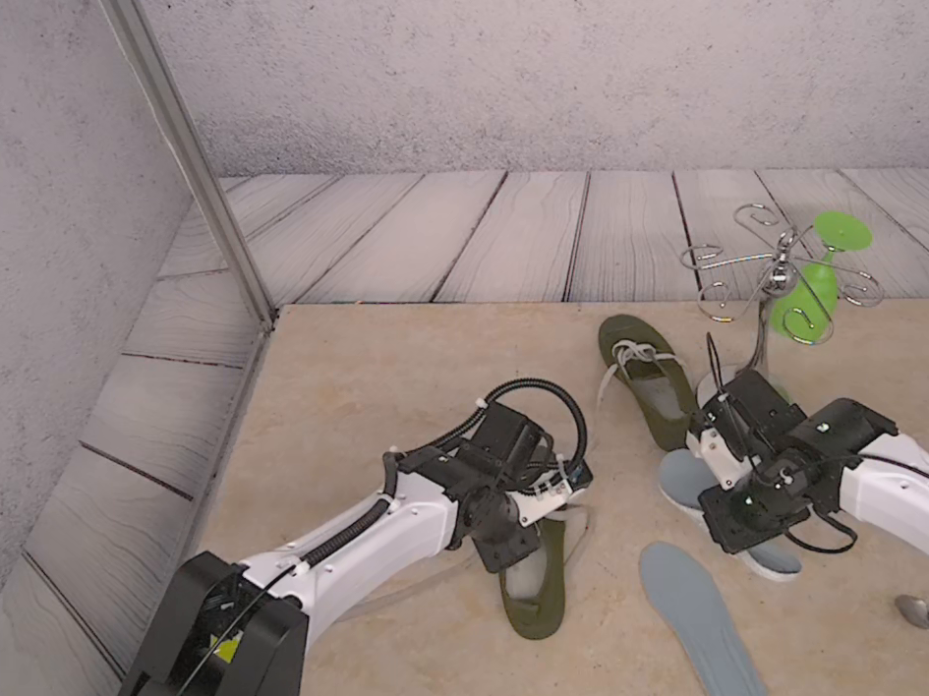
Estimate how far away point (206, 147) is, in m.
1.040
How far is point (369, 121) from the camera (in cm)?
102.1
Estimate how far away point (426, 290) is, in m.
1.257
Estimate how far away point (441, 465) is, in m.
0.646
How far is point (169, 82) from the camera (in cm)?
95.3
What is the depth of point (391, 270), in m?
1.220
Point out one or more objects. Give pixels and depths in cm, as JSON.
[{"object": "chrome metal stand", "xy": [769, 262], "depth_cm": 88.2}]
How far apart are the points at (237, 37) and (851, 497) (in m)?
0.889
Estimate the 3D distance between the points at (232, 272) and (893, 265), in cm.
106.7
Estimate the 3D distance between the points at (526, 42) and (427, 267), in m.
0.410
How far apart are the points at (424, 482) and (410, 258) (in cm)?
65.5
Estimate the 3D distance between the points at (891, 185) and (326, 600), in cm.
98.0
